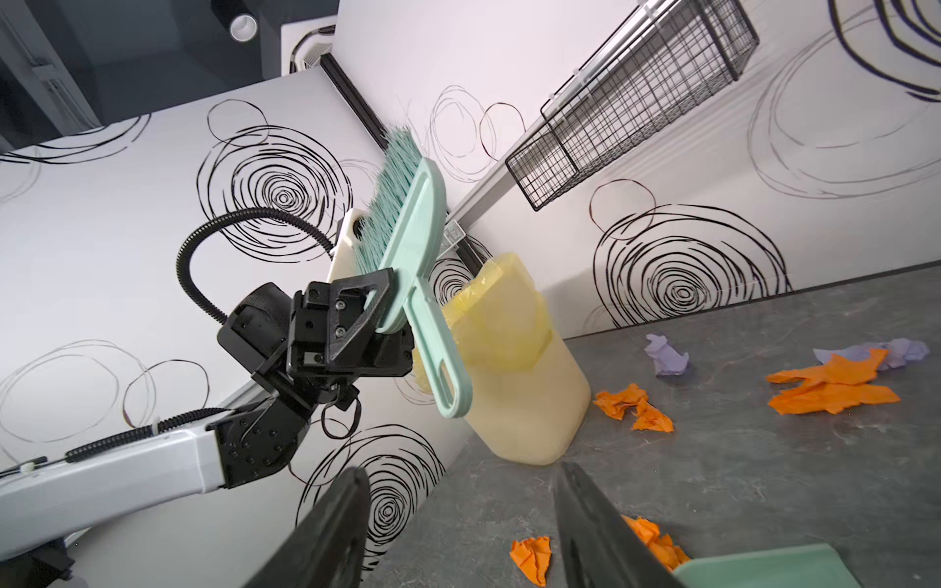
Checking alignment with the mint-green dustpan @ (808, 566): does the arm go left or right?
Right
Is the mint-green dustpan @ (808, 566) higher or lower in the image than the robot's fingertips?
Lower
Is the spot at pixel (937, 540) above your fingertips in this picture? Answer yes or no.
No
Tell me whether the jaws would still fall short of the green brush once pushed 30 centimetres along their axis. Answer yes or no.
No
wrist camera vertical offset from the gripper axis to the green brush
2.7 centimetres up
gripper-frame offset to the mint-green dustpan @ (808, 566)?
26.3 centimetres right, then 19.4 centimetres down, then 6.9 centimetres forward
